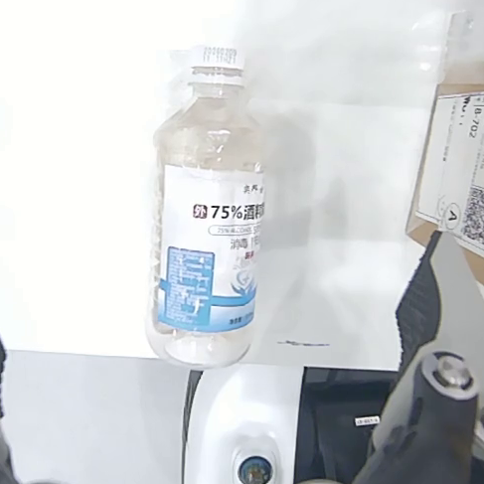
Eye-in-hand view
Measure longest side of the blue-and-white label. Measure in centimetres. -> Roughly 8.8 cm
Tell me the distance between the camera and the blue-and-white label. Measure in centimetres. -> Roughly 25.2 cm
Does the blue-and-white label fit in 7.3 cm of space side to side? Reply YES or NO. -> YES
